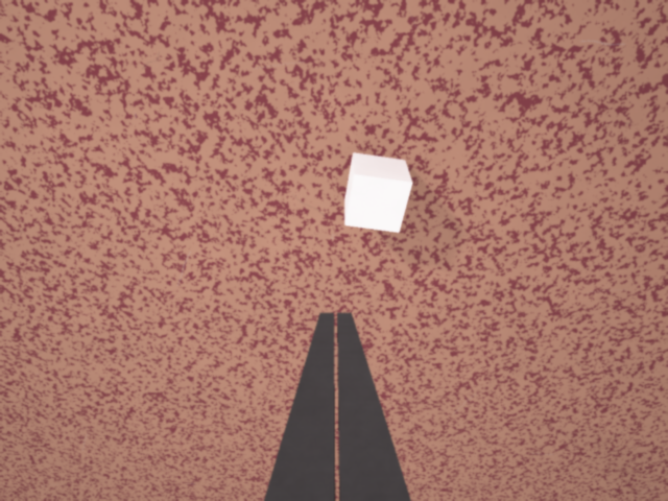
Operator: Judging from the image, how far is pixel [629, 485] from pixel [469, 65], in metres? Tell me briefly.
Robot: 0.411 metres or so.
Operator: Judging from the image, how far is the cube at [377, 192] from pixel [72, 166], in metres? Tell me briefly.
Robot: 0.156 metres or so.
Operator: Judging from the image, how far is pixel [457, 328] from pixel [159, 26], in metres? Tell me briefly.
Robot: 0.231 metres or so.
